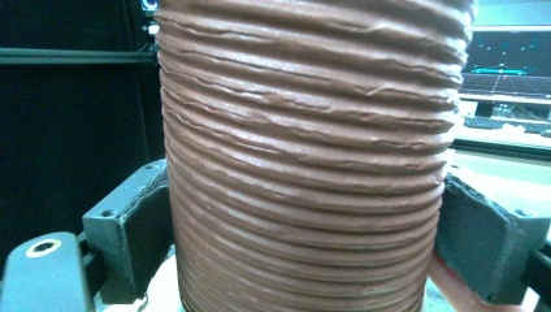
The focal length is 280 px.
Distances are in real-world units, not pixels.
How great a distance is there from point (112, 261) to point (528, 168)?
150.8cm

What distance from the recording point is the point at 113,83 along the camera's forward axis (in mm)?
1032

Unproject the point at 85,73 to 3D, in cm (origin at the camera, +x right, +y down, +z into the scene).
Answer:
(-63.0, -27.7, 93.2)

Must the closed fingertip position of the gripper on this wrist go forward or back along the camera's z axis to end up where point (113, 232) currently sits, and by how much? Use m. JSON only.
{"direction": "back", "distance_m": 0.046}

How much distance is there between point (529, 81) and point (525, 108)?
13.0 cm

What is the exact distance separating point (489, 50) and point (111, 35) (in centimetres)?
167.3

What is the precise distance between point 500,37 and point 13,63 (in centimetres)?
190.1

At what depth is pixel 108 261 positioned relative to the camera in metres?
0.07

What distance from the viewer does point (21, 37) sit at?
2.513 feet

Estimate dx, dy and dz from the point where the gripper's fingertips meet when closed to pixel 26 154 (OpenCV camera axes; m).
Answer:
(-0.735, -0.016, 0.708)

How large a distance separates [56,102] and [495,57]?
185.2 centimetres

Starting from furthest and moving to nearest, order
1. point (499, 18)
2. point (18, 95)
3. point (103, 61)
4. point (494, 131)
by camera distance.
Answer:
point (499, 18)
point (494, 131)
point (103, 61)
point (18, 95)

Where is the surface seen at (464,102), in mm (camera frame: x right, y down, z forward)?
(1008, -289, 1481)

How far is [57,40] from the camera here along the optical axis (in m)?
0.85

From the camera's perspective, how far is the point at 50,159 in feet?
2.89

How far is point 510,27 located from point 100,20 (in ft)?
5.70

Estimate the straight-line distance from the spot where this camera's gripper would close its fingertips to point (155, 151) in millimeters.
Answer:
1267

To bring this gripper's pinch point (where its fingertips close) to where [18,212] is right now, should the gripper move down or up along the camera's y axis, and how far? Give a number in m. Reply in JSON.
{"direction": "down", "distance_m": 0.155}

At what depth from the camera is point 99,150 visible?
1024mm

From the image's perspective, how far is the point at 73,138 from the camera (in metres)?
0.94

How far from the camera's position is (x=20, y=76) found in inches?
30.70

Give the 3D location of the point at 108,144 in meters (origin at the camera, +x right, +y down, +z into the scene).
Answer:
(-0.623, -0.044, 1.056)

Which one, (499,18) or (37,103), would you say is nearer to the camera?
(37,103)

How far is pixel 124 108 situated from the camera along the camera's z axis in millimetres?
1090

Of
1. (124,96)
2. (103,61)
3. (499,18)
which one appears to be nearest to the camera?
(103,61)

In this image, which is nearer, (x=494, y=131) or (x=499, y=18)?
(x=494, y=131)

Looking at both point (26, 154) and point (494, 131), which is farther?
point (494, 131)
